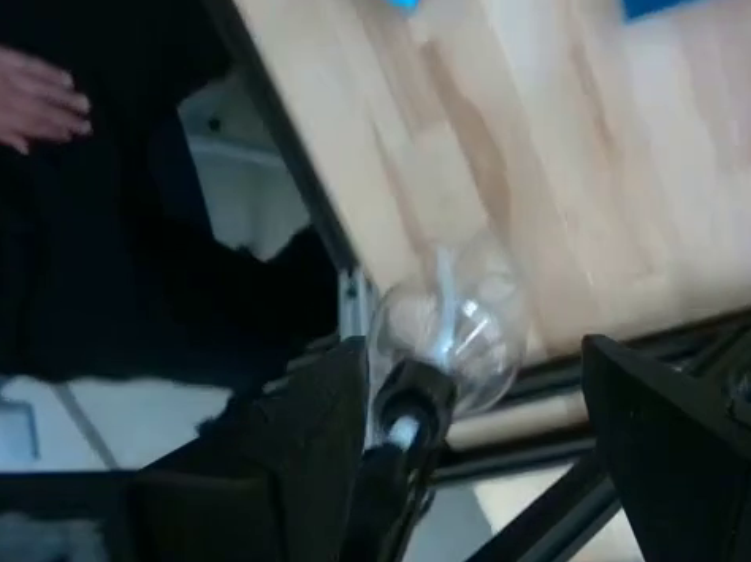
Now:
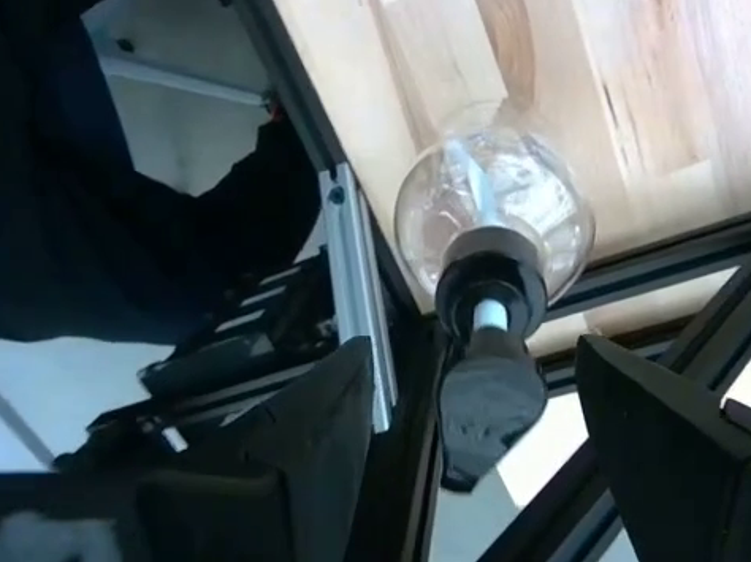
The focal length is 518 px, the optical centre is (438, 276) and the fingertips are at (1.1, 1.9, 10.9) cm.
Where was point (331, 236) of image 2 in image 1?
[345, 325]
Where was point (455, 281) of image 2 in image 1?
[386, 402]
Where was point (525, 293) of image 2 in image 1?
[434, 416]
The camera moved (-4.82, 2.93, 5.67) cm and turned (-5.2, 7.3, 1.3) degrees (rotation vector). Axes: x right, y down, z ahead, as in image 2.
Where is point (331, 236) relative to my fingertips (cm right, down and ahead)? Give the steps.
Same point in image 1: (345, 325)
Lens distortion: small
Without the rotation = (345, 325) rotated by (5.2, -7.3, -1.3) degrees = (276, 281)
Shift in x = 276 - 331 = -55 px
Pixels from centre = 276 - 438 = -162 px
Depth = (focal length · move right - pixels from centre · move ahead) / shift = (518 · (-4.82) - (-162) · 5.67) / (-55) = (-2496.76 - (-918.54)) / (-55) = -1578.22 / (-55) = 28.7 cm
Right of the camera = (x - centre x) · depth / focal length = (331 - 438) · 28.7 / 518 = -5.9 cm
Down from the camera = (y - centre y) · depth / focal length = (236 - 276) · 28.7 / 518 = -2.2 cm
Offset = (right, down, depth) - fingertips = (-5.9, -2.2, 28.7) - (1.1, 1.9, 10.9) = (-7.0, -4.1, 17.8) cm
Between the fingers? no
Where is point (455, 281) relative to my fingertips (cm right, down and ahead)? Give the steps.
Same point in image 1: (386, 402)
Lens distortion: small
Without the rotation = (386, 402) rotated by (5.2, -7.3, -1.3) degrees = (322, 357)
Shift in x = 322 - 455 = -133 px
Pixels from centre = 322 - 438 = -116 px
Depth = (focal length · move right - pixels from centre · move ahead) / shift = (518 · (-4.82) - (-116) · 5.67) / (-133) = (-2496.76 - (-657.72)) / (-133) = -1839.04 / (-133) = 13.8 cm
Right of the camera = (x - centre x) · depth / focal length = (455 - 438) · 13.8 / 518 = 0.5 cm
Down from the camera = (y - centre y) · depth / focal length = (281 - 276) · 13.8 / 518 = 0.1 cm
Offset = (right, down, depth) - fingertips = (0.5, 0.1, 13.8) - (1.1, 1.9, 10.9) = (-0.6, -1.8, 2.9) cm
Between the fingers? no
